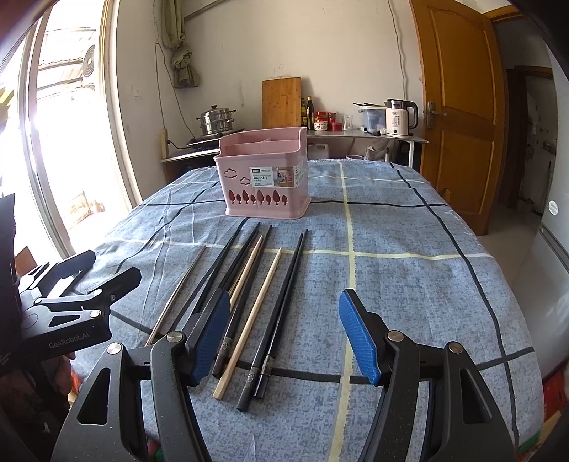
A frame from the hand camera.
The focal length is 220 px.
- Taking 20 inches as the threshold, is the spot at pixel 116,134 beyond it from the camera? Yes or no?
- Yes.
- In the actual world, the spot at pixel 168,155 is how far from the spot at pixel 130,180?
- ~38 centimeters
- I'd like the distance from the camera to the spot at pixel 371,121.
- I'd say 126 centimeters.
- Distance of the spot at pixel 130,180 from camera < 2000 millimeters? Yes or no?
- Yes.
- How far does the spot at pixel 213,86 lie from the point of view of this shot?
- 148 centimeters from the camera.
